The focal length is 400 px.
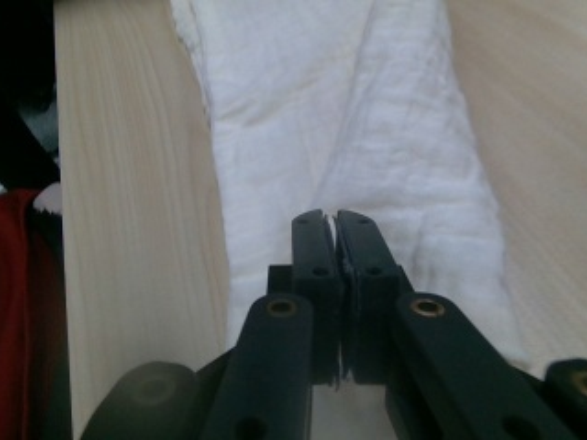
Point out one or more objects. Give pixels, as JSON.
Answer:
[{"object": "towel", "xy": [347, 118]}]

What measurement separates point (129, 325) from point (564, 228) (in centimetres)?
14.6

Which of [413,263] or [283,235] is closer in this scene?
[413,263]

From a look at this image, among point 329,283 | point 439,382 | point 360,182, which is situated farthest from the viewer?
point 360,182

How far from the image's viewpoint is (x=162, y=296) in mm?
145

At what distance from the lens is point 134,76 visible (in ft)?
0.753

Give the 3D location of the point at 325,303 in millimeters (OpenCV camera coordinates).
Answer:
(6, 16, 74)

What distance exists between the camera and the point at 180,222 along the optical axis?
161 millimetres

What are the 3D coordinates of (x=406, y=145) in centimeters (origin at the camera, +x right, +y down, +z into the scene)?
(3.5, -2.3, 12.2)

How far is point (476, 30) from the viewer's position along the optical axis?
0.562ft

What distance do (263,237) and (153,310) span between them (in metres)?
0.051

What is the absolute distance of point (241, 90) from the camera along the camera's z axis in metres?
0.187

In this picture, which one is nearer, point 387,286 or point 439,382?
point 439,382

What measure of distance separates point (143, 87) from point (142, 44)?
0.044 meters

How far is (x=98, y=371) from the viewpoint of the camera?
137 mm

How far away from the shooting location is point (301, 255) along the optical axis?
8.1 centimetres

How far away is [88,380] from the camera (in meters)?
0.136
